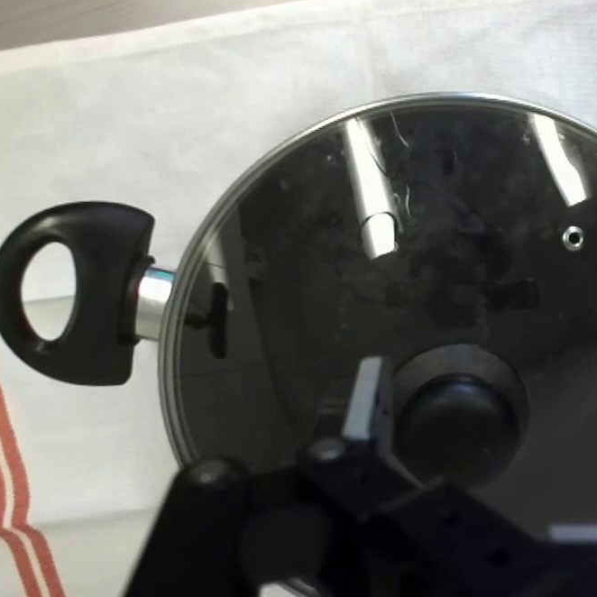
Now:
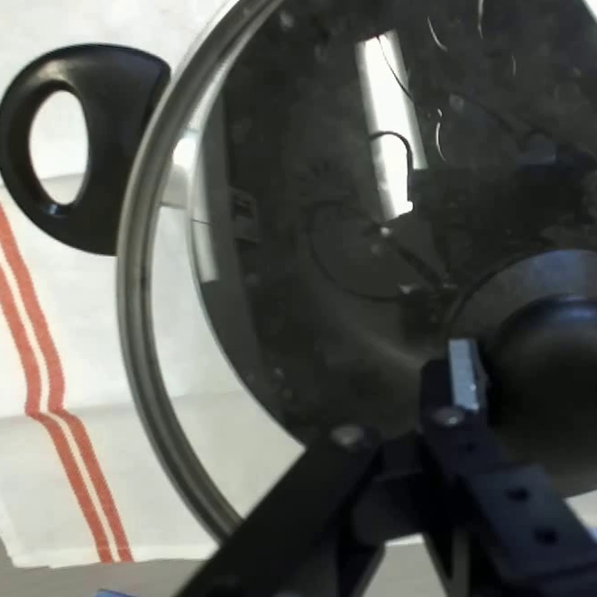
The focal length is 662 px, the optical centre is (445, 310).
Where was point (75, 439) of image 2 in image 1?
[36, 555]
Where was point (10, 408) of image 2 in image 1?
out of view
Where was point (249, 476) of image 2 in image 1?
hidden
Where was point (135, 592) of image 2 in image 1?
out of view
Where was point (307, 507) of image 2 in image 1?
on the gripper
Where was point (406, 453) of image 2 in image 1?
on the gripper
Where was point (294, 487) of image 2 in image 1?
on the gripper
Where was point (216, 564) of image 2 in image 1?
on the gripper
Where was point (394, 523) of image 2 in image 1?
on the gripper
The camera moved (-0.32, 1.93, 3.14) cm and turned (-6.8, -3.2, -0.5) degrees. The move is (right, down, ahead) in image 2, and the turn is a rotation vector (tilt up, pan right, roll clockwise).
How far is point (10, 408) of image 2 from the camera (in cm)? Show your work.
In image 1: out of view, so can't triangulate
Depth: about 41.9 cm
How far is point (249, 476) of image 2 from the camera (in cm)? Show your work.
In image 1: hidden, so can't triangulate
Depth: about 43.6 cm
